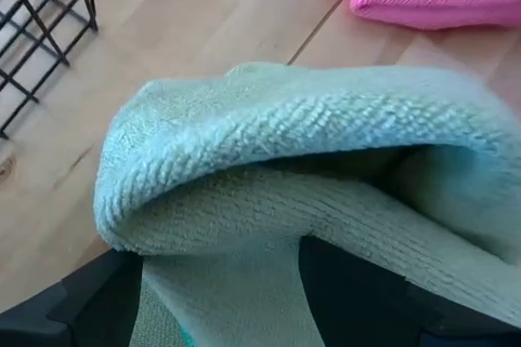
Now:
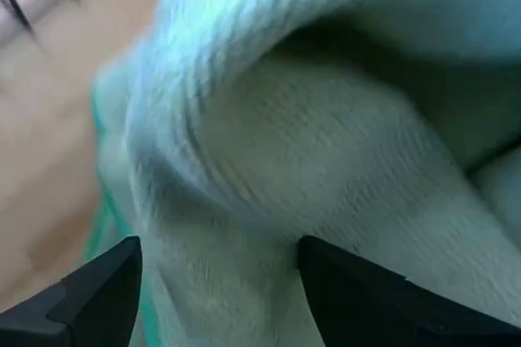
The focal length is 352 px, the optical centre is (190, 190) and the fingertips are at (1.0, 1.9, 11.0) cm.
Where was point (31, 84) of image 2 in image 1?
[46, 143]
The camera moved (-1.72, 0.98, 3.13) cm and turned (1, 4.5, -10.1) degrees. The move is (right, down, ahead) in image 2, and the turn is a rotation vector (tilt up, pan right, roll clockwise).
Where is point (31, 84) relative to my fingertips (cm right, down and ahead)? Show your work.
In image 1: (46, 143)
Lens distortion: small
With the camera's turn undone = (46, 143) rotated by (-1, -4.5, 10.1) degrees = (24, 120)
Disparity in y = 120 - 84 = 36 px
Pixels from centre = 120 - 190 = -70 px
Depth = (focal length * move down - pixels from centre * move ahead) / disparity = (352 * 0.98 - (-70) * 3.13) / 36 = (344.96 - (-219.1)) / 36 = 564.06 / 36 = 15.7 cm
Right of the camera = (x - centre x) * depth / focal length = (31 - 190) * 15.7 / 352 = -7.1 cm
Down from the camera = (y - centre y) * depth / focal length = (84 - 190) * 15.7 / 352 = -4.7 cm
Offset = (right, down, depth) - fingertips = (-7.1, -4.7, 15.7) - (1.0, 1.9, 11.0) = (-8.1, -6.6, 4.7) cm
Would closing now pinch that exact spot? no
